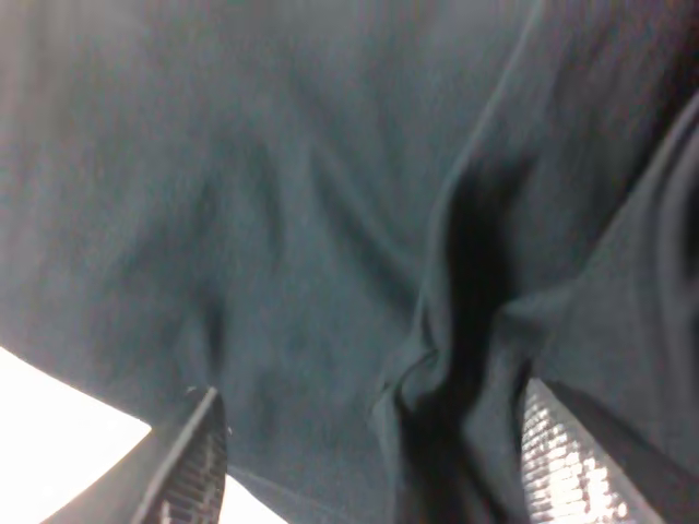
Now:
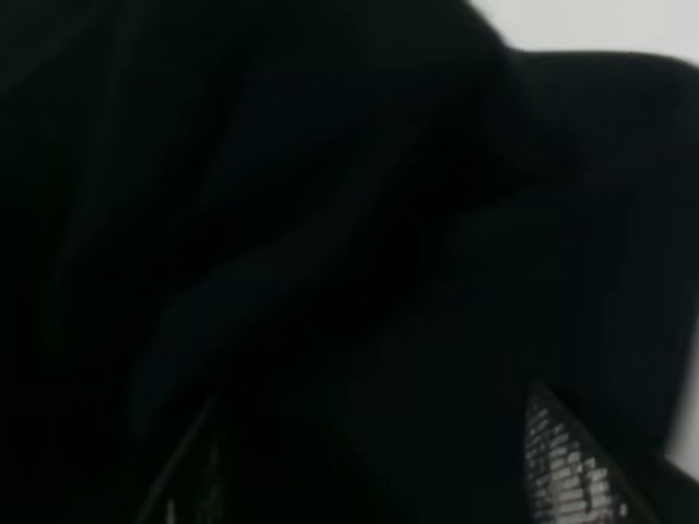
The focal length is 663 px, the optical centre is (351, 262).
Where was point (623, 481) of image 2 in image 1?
on the gripper
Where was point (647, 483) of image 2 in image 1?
on the gripper
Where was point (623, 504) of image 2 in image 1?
on the gripper
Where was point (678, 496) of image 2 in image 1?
on the gripper
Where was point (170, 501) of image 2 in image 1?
on the gripper
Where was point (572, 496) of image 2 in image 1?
on the gripper
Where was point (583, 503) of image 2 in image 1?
on the gripper
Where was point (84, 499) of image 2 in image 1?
on the gripper
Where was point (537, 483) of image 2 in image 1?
on the gripper
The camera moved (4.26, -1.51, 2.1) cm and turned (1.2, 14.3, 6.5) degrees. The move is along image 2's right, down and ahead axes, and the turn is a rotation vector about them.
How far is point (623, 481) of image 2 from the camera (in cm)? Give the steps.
In image 1: it moves with the camera, so can't triangulate
Depth by eye ≈ 8.5 cm
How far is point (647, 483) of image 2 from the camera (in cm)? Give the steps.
In image 1: it moves with the camera, so can't triangulate
Depth by eye ≈ 8.4 cm
